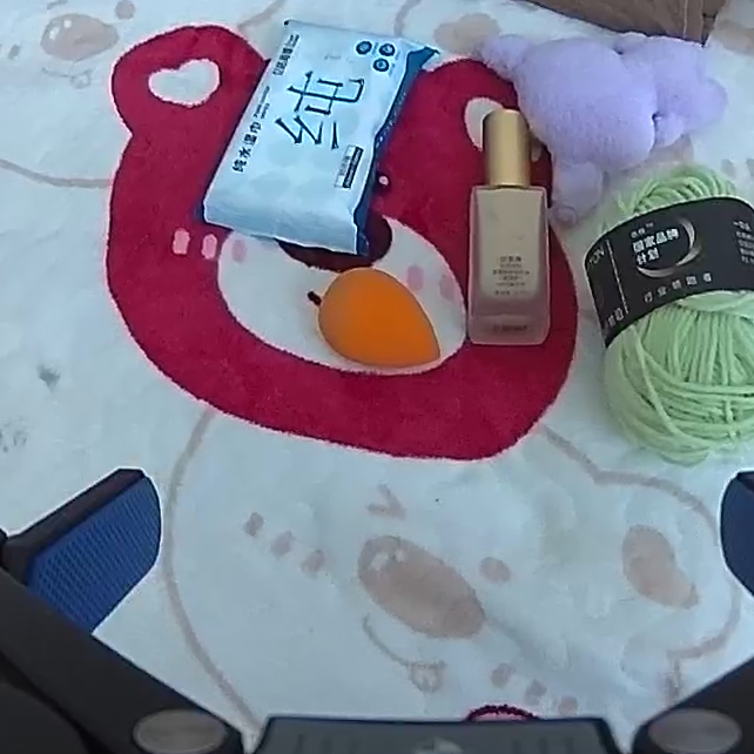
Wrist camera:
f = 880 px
After the wrist spins the camera 180 degrees about its viewing axis, where does the green yarn ball at [700, 323] appear, right or left? Left.
A mislabeled point sits on the foundation bottle at [509, 247] although it was supposed to mark the orange sponge at [379, 317]. Is the mistake an offset to the left or right? Right.
Would the green yarn ball at [700, 323] have to move leftward in the image to sit directly above or below the blue wipes pack at [312, 135]? Yes.
If image x increased to the left instead, would the x of the purple plush at [608, 106] minus the x of the blue wipes pack at [312, 135] be negative or positive? Negative.
Using pixel coordinates with the origin at the top-left corner, does the foundation bottle at [509, 247] have a smaller x value than the orange sponge at [379, 317]? No.
